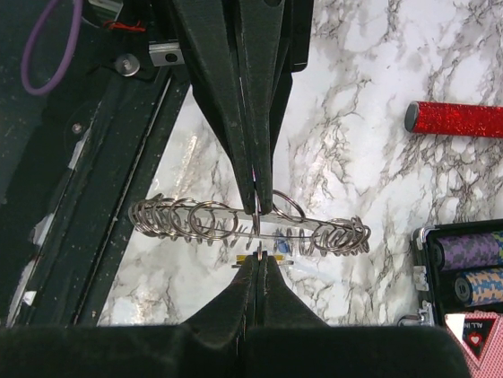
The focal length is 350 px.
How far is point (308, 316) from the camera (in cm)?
8.5
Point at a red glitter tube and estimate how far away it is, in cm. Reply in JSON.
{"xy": [426, 118], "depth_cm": 42.8}
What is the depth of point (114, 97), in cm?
43.7
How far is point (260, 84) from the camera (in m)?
0.130
